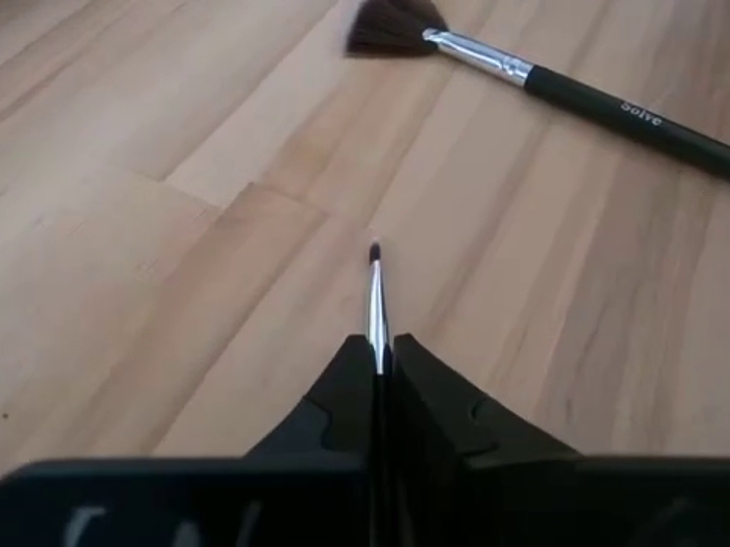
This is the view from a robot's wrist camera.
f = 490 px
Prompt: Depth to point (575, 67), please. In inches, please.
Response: ~5.2 inches.

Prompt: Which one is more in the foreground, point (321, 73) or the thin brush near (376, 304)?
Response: The thin brush near (376, 304).

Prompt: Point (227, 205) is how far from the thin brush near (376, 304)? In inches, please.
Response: ~1.5 inches.

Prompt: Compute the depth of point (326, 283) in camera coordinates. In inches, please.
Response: ~3.8 inches.

